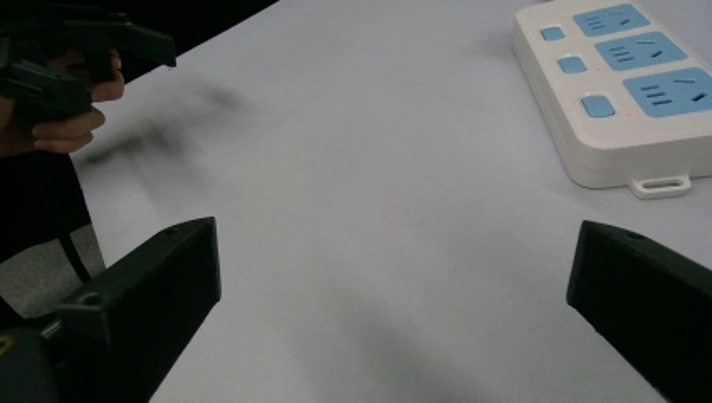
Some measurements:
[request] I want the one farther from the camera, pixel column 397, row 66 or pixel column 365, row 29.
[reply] Pixel column 365, row 29.
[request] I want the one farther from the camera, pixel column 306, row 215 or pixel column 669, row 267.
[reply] Pixel column 306, row 215.
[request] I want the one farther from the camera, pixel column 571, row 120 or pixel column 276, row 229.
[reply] Pixel column 276, row 229.
